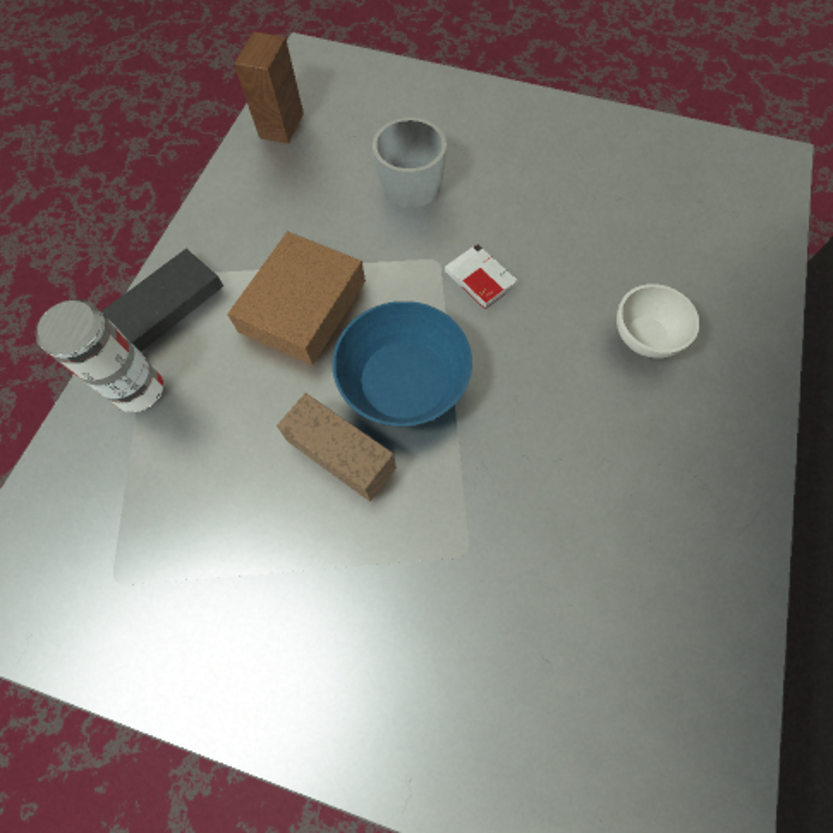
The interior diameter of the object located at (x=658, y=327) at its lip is 7.4 centimeters.
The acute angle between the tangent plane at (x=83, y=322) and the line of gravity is 89°.
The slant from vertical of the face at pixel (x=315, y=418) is 90°.
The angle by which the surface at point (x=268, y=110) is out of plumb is 0°.
